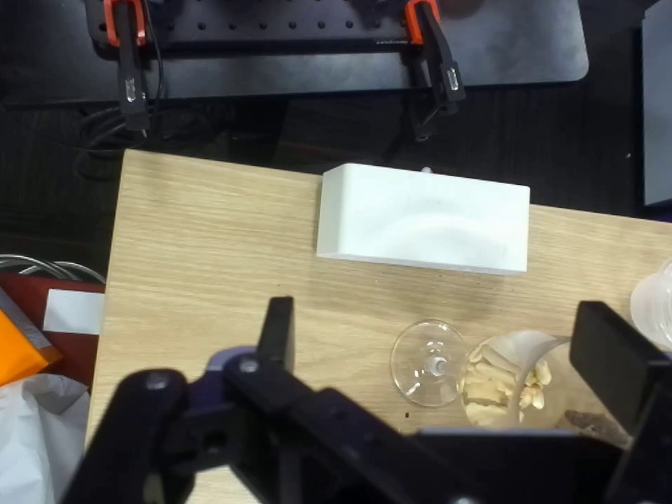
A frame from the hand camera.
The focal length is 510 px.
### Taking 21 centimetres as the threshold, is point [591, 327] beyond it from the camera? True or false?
false

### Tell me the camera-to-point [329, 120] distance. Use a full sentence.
From the lens, point [329, 120] is about 128.4 centimetres away.

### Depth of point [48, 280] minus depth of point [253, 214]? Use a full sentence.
Along the optical axis, point [48, 280] is offset behind point [253, 214] by 15.0 centimetres.

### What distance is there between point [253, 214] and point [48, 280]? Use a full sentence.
Point [253, 214] and point [48, 280] sit about 30.9 centimetres from each other.

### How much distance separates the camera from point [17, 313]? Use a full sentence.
From the lens, point [17, 313] is about 56.6 centimetres away.

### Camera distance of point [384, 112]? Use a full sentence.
Point [384, 112] is at a depth of 131.5 centimetres.

